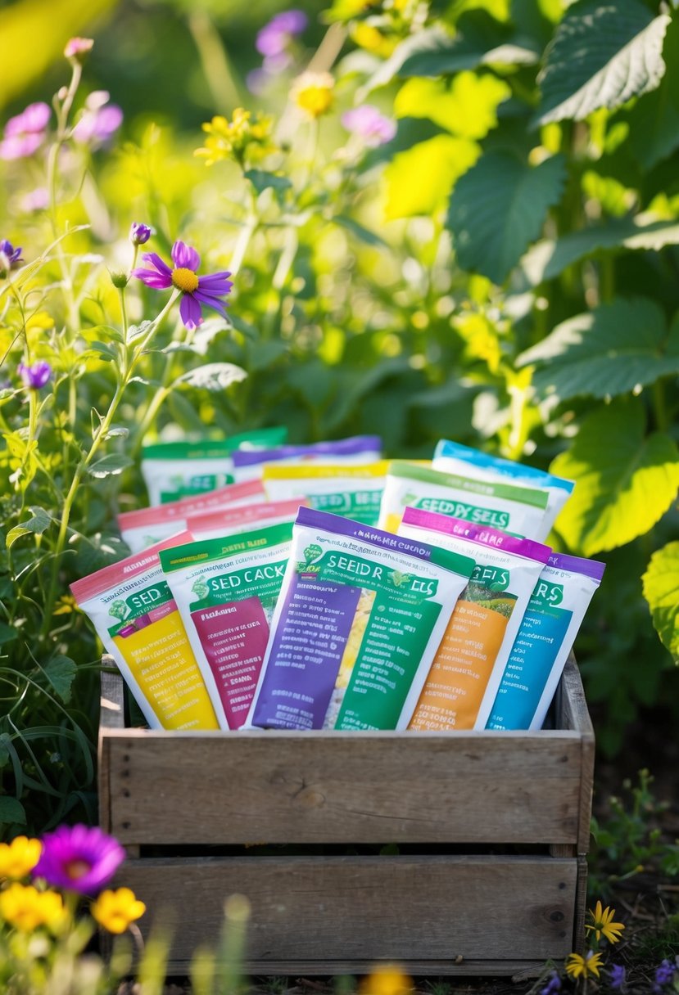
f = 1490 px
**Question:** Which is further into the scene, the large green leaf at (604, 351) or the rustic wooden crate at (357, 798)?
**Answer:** large green leaf

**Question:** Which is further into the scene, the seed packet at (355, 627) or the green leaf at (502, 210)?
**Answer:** green leaf

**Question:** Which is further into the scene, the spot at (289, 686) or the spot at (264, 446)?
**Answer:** spot at (264, 446)

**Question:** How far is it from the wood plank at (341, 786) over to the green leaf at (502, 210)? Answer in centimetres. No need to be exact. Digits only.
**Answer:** 49

